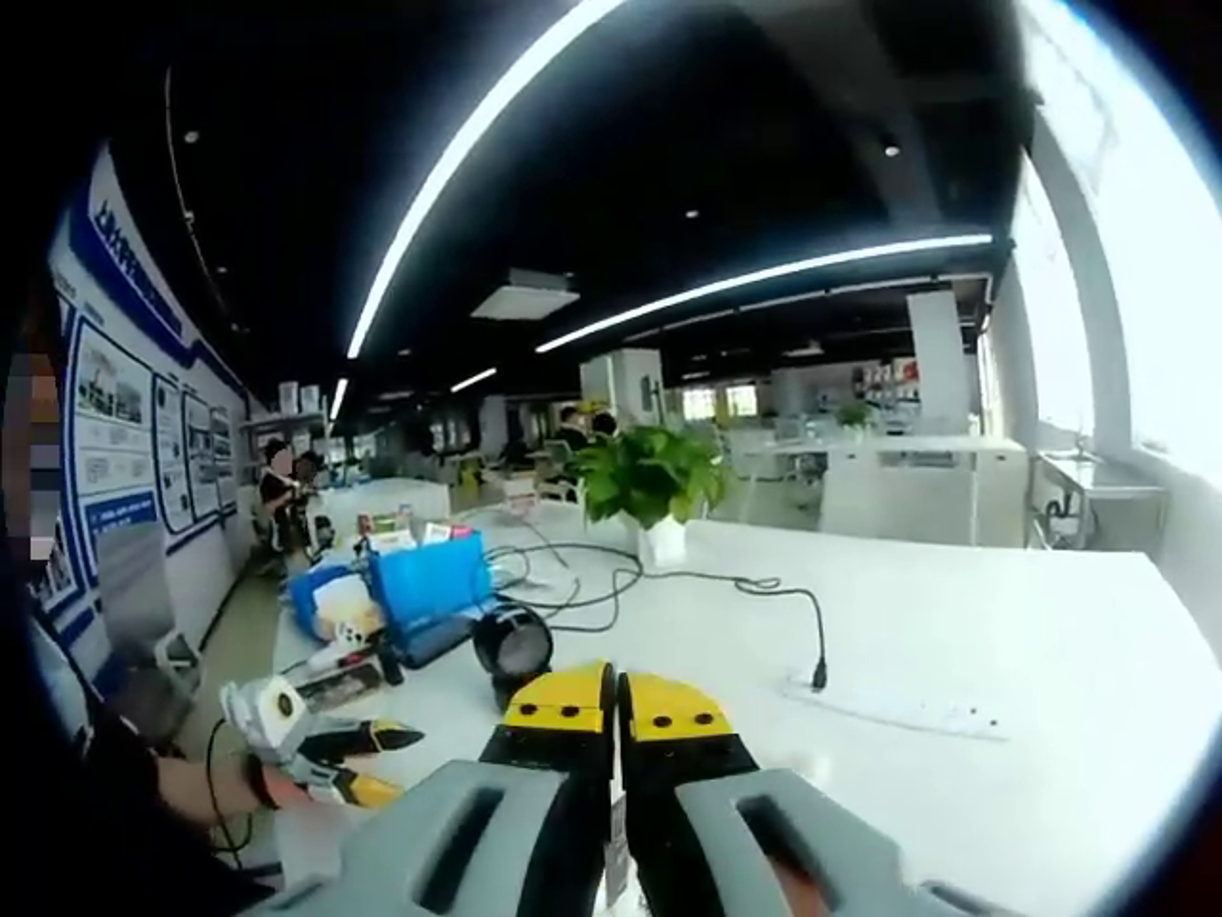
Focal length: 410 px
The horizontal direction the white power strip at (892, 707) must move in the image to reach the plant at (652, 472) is left.
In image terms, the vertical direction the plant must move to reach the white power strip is down.
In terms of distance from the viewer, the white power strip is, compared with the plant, closer.
